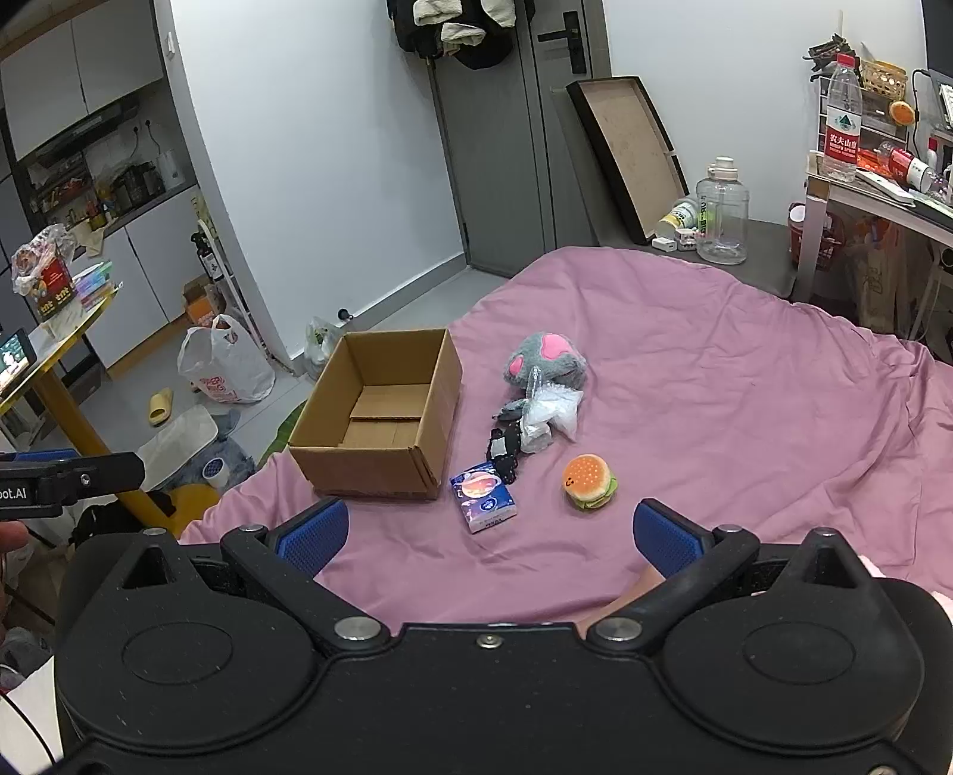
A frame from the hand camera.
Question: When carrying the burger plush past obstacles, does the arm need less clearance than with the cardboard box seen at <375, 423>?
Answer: yes

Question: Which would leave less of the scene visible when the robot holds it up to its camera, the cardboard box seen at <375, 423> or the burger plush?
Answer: the cardboard box

